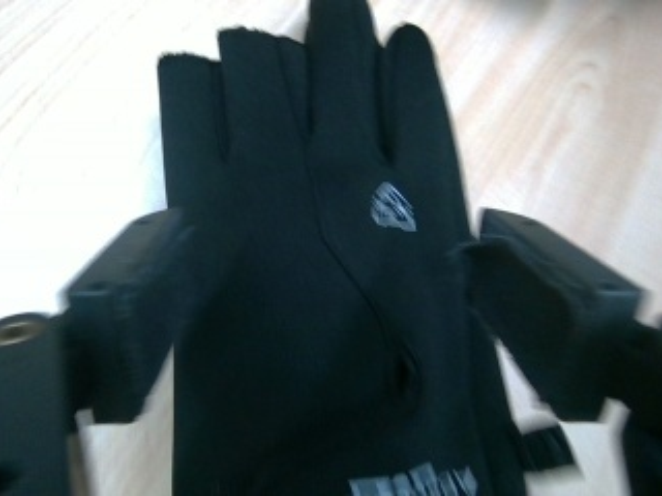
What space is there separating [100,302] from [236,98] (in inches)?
4.67

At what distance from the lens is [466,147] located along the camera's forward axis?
18.4cm

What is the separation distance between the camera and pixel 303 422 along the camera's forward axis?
0.404 feet

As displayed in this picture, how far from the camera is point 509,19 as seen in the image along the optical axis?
21.5 cm

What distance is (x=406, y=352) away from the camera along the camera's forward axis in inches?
5.37

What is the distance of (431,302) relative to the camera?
146 millimetres

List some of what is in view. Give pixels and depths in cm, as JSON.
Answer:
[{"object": "black glove", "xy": [319, 207], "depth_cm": 15.5}]

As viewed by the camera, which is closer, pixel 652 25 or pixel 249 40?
pixel 249 40

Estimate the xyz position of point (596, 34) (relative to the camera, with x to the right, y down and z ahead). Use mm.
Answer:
(127, -103, 222)

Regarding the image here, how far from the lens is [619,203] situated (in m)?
0.188

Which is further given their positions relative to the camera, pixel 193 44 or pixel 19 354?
pixel 193 44

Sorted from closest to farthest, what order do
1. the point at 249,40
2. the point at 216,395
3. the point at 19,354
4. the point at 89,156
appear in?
1. the point at 19,354
2. the point at 216,395
3. the point at 89,156
4. the point at 249,40

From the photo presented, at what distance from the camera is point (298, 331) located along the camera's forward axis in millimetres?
135

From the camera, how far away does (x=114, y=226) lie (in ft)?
0.482

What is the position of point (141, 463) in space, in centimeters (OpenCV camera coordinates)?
(-5.4, 6.2, 12.4)

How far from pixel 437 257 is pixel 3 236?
144mm

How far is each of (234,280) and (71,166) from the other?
0.073 metres

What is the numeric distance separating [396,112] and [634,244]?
106 millimetres
